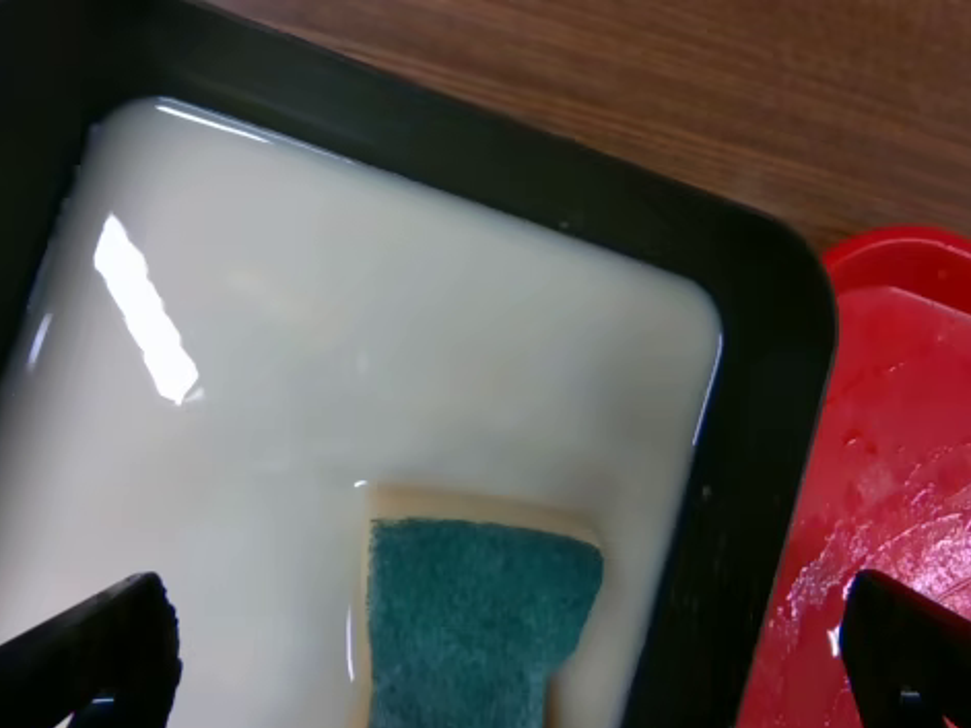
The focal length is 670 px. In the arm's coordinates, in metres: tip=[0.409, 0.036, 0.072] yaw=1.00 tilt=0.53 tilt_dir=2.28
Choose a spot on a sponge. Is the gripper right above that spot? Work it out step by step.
Sponge: pixel (483, 564)
Spot straight below the gripper: (467, 539)
Error right in the picture ≈ 0.003 m
Error up in the picture ≈ -0.005 m
Picture right, in the arm's axes = (cos(yaw), sin(yaw)) = (cos(1.00), sin(1.00)) = (0.540, 0.841)
Picture up, in the arm's axes = (-sin(yaw), cos(yaw)) = (-0.841, 0.540)
Move = error right × picture right + error up × picture up = 0.003 × (0.540, 0.841) + (-0.005) × (-0.841, 0.540) = (0.006, 0.000) m
Goal = tip + move = (0.409, 0.036) + (0.006, 0.000) = (0.415, 0.036) m
Length of the move = √(0.006² + 0.000²) = 0.006 m
Lined up (within 0.02 m)? 0.006 < 0.02, so yes
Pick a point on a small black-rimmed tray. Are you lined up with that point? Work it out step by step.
Small black-rimmed tray: pixel (337, 244)
Spot straight below the gripper: (467, 539)
Error right in the picture ≈ -0.030 m
Error up in the picture ≈ 0.070 m
Picture right, in the arm's axes = (cos(yaw), sin(yaw)) = (cos(1.00), sin(1.00)) = (0.540, 0.841)
Picture up, in the arm's axes = (-sin(yaw), cos(yaw)) = (-0.841, 0.540)
Move = error right × picture right + error up × picture up = -0.030 × (0.540, 0.841) + 0.070 × (-0.841, 0.540) = (-0.075, 0.013) m
Goal = tip + move = (0.409, 0.036) + (-0.075, 0.013) = (0.334, 0.049) m
Length of the move = √((-0.075)² + 0.013²) = 0.076 m
Lined up (within 0.02 m)? 0.076 ≥ 0.02, so no
